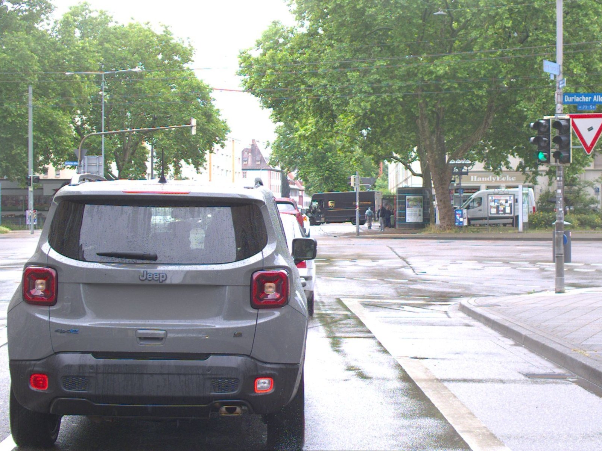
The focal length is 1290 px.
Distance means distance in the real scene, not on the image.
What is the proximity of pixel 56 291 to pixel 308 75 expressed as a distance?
2399 inches

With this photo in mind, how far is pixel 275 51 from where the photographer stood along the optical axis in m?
69.4

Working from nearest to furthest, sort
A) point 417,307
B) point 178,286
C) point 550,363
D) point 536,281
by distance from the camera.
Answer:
point 178,286
point 550,363
point 417,307
point 536,281

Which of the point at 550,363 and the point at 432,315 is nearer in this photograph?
the point at 550,363

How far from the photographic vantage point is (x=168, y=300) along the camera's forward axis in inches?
276

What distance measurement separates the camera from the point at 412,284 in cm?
2575

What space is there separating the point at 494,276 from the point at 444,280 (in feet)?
5.45

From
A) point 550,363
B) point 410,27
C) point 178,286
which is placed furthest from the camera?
point 410,27

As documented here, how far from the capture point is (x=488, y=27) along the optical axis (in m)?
71.9

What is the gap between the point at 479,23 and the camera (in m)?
71.9

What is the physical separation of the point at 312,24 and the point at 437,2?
7970 mm

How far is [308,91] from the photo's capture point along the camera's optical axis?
67.1 m

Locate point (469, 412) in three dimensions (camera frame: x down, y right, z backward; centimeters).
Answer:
(142, 129, -984)

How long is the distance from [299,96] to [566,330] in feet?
186

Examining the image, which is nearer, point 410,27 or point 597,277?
point 597,277

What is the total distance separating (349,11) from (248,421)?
59.2 metres

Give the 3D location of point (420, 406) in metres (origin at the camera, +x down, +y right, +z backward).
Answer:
(1.38, 0.92, -9.92)

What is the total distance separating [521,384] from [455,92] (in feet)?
216

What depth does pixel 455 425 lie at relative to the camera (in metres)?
9.08

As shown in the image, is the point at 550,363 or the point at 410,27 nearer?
the point at 550,363

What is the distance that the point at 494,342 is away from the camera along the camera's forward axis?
15.0 meters

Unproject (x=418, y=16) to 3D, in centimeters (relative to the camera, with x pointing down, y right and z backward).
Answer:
(-1136, 640, -7032)

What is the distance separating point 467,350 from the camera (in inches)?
552
